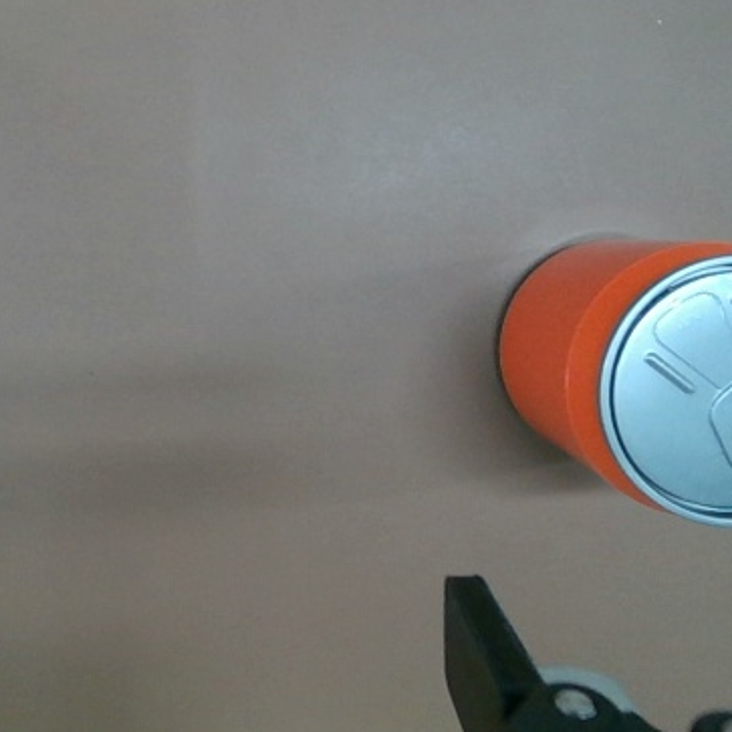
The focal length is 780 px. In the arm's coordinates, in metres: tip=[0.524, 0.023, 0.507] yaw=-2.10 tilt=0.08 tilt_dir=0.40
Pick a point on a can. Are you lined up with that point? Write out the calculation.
Can: at (702, 372)
Where the gripper would land: (285, 332)
Offset right in the image ≈ 0.254 m
Offset up in the image ≈ -0.004 m
Image right, in the arm's axes = (cos(yaw), sin(yaw)) = (cos(-2.10), sin(-2.10)) = (-0.505, -0.863)
Image up, in the arm's axes = (-sin(yaw), cos(yaw)) = (0.863, -0.505)
Move = offset right × image right + offset up × image up = 0.254 × (-0.505, -0.863) + (-0.004) × (0.863, -0.505) = (-0.132, -0.217) m
New position = tip + move = (0.524, 0.023) + (-0.132, -0.217) = (0.392, -0.194) m
Length of the move = √((-0.132)² + (-0.217)²) = 0.254 m
Lined up (within 0.02 m)? 0.254 ≥ 0.02, so no
